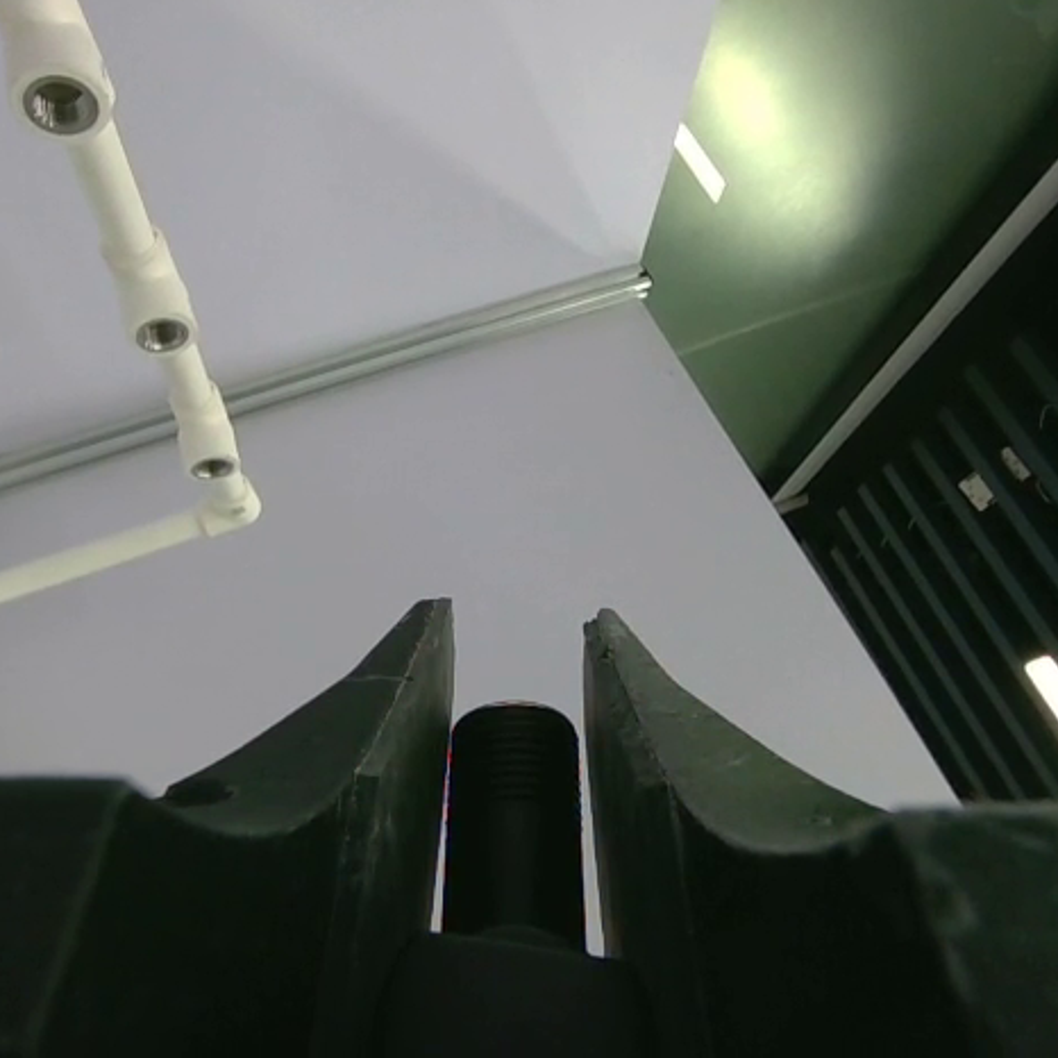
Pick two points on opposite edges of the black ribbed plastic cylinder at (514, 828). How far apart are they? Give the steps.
Physical size ≈ 3.2 cm
Edges: (514, 704), (514, 927)
Size in the image = 927 - 704 = 223 px
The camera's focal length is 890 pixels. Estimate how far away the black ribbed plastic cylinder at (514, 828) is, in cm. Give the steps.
Depth = focal length × physical size / size in the image = 890 × 3.2 / 223 = 12.8 cm
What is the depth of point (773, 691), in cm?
90.3
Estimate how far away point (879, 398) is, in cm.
219.9
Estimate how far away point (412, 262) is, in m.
0.931
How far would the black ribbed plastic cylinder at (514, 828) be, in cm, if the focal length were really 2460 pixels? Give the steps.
Depth = focal length × physical size / size in the image = 2460 × 3.2 / 223 = 35.3 cm
